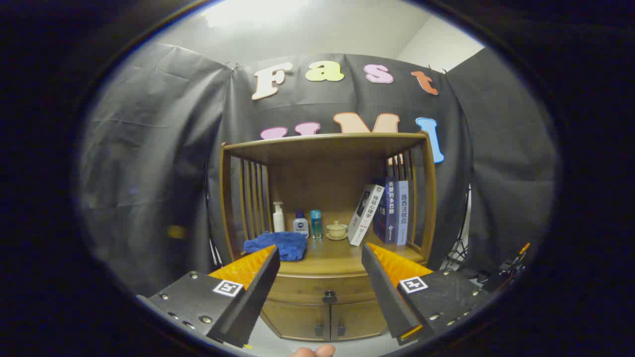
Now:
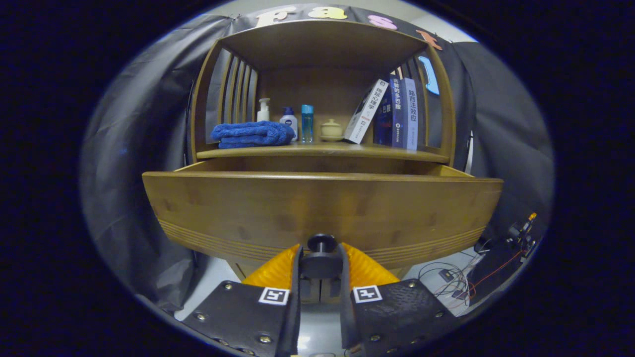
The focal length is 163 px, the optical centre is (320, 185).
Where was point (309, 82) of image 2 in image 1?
[315, 180]
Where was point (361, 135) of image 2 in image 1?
[360, 239]
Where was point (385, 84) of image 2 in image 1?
[381, 190]
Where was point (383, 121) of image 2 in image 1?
[379, 219]
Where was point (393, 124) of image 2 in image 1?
[386, 226]
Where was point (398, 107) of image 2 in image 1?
[391, 211]
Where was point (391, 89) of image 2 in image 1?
[386, 194]
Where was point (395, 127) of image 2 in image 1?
[388, 229]
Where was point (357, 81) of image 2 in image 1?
[357, 175]
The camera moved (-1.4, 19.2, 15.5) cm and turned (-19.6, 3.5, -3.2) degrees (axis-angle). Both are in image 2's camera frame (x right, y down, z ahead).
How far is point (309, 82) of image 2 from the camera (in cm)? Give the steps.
Same point in image 1: (315, 180)
Lens distortion: too large to triangulate
Depth by eye ≈ 50.5 cm
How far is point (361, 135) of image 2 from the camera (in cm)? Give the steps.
Same point in image 1: (360, 239)
Lens distortion: too large to triangulate
Depth by eye ≈ 41.6 cm
